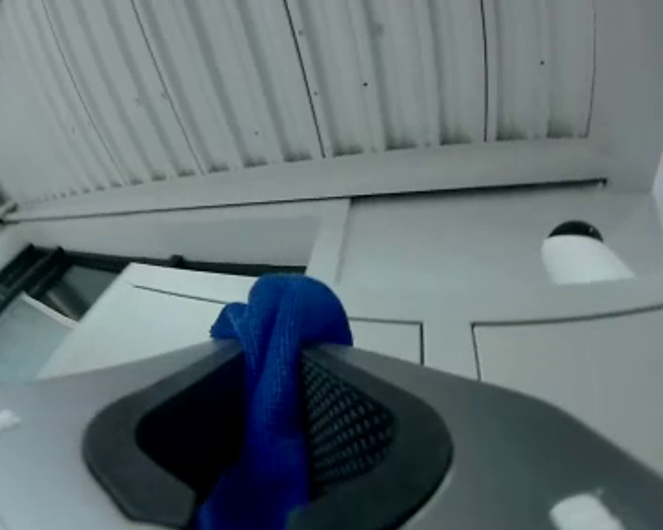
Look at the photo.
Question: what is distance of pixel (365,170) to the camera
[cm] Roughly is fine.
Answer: I'd estimate 111 centimetres.

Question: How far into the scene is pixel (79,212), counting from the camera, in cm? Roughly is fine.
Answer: Estimated at 149 centimetres.

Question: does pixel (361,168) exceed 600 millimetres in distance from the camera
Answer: yep

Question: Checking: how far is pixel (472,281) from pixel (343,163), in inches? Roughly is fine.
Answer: The distance is about 28 inches.

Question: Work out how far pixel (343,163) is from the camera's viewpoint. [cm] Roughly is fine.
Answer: 117 centimetres.

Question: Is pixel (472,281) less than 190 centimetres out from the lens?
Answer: yep

